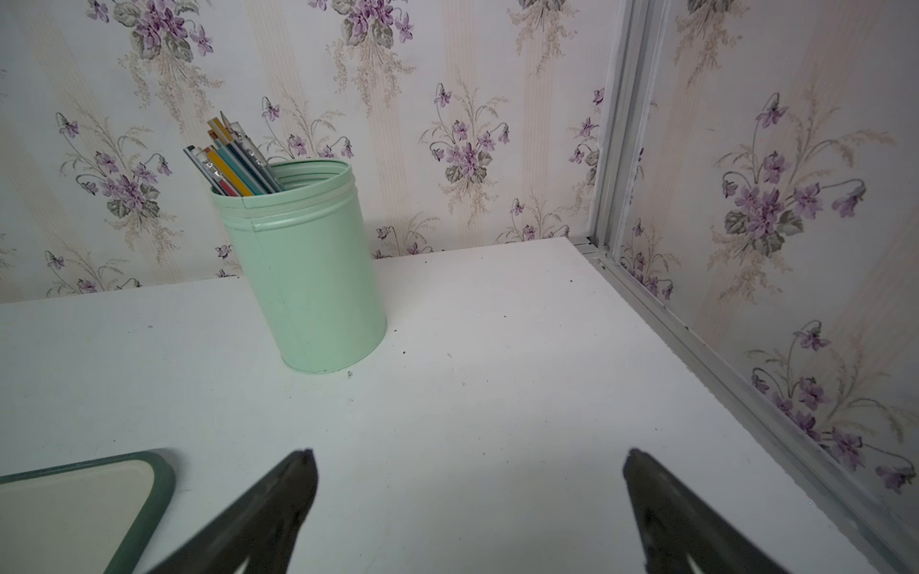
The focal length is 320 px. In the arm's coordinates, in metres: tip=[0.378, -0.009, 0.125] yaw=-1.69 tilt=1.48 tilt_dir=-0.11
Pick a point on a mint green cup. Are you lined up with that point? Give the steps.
Mint green cup: at (298, 237)
Where the gripper would land if lowered straight down: below the image
Offset right in the image ≈ -0.121 m
Offset up in the image ≈ 0.166 m
Image right, in the arm's axes = (cos(yaw), sin(yaw)) = (cos(-1.69), sin(-1.69)) = (-0.119, -0.993)
Image up, in the arm's axes = (-sin(yaw), cos(yaw)) = (0.993, -0.119)
Move = offset right × image right + offset up × image up = -0.121 × (-0.119, -0.993) + 0.166 × (0.993, -0.119) = (0.179, 0.100) m
Target = tip + move = (0.378, -0.009) + (0.179, 0.100) = (0.557, 0.091) m
Distance to move = √(0.179² + 0.100²) = 0.205 m
Lined up (within 0.02 m)? 0.205 ≥ 0.02, so no
